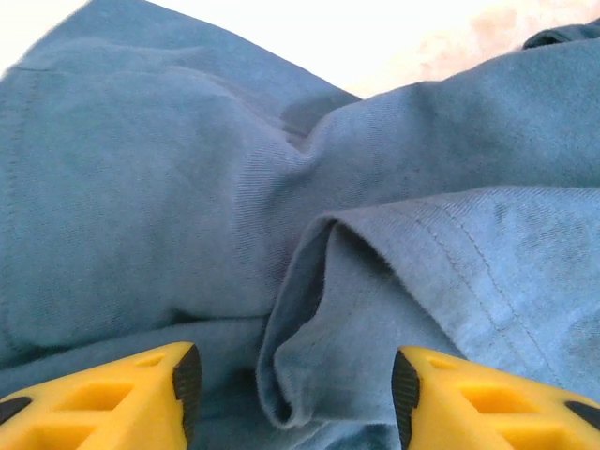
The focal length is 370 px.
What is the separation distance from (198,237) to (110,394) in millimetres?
50

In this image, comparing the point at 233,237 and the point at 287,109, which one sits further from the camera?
the point at 287,109

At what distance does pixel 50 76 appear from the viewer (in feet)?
0.38

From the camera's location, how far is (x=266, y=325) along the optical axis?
10.8cm

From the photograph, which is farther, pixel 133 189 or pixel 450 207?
pixel 133 189

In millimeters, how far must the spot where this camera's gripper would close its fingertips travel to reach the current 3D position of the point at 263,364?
11

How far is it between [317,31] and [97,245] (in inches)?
5.04

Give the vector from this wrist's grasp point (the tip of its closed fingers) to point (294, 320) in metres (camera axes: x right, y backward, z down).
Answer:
(-0.001, -0.012, -0.008)

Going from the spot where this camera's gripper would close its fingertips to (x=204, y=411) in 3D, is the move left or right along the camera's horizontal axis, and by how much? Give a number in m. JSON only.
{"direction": "left", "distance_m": 0.026}

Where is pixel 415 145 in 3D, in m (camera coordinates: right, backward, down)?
(0.044, -0.132, -0.029)

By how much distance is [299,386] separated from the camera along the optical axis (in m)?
0.10

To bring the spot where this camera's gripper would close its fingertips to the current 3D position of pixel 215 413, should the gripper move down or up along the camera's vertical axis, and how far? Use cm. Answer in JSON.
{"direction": "down", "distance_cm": 1.9}

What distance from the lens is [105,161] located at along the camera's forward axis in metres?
0.11

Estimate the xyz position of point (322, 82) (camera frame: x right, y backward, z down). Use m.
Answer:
(0.012, -0.157, -0.062)

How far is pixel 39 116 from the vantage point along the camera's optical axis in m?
0.11

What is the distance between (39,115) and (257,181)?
7.0cm

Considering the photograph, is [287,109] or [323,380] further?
[287,109]

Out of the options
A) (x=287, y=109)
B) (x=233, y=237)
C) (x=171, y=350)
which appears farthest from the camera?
(x=287, y=109)

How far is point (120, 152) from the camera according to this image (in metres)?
0.11

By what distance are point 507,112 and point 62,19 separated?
163 mm

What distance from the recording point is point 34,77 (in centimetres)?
11.4

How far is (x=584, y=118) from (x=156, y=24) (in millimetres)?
149

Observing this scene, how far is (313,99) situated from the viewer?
0.15 metres

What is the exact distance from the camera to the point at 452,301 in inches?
3.51

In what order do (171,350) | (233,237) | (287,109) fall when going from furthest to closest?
1. (287,109)
2. (233,237)
3. (171,350)

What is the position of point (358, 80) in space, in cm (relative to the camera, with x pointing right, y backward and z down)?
(2.9, -16.5, -6.6)
